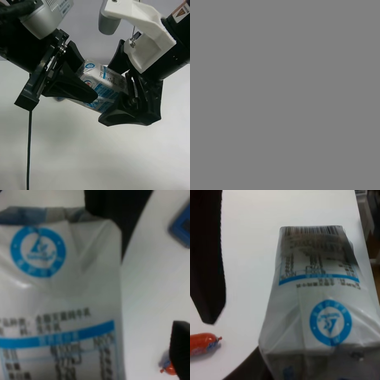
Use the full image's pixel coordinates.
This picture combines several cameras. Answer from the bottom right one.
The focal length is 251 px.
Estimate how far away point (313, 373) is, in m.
0.079
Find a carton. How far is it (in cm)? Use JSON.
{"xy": [321, 305], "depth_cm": 8.2}
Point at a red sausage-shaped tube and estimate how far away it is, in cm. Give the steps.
Location: (199, 342)
Endpoints: (201, 333), (204, 354)
Size in pixels = sqrt((204 - 201)^2 + (354 - 333)^2) = 21 px
Real size ≈ 2.8 cm
Depth = focal length * real size / size in pixels = 251 * 2.8 / 21 = 33.5 cm
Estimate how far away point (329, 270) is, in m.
0.097
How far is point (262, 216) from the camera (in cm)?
49.8
